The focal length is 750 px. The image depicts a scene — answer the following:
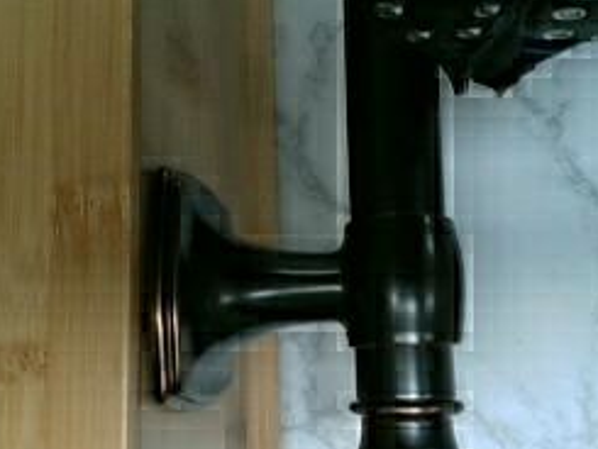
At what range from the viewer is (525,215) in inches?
8.80

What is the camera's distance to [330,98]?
241 mm

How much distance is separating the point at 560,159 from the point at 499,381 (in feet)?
0.23

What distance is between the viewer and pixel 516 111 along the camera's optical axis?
229 millimetres

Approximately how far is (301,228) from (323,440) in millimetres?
65

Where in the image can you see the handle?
[401, 308]

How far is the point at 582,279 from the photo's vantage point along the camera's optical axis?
0.22 metres

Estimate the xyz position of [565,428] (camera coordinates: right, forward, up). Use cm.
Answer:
(7.5, 21.2, -5.8)

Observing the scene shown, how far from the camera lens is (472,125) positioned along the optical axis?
23.0 centimetres

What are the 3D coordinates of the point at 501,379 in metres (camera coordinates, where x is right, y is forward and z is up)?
(0.059, 0.218, -0.045)

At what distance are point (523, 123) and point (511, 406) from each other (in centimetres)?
8.4

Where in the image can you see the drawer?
(206,89)

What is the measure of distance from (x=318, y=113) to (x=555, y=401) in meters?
0.11

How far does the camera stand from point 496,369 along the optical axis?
21.8cm

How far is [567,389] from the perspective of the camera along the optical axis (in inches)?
8.41

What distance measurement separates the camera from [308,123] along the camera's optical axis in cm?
24.1
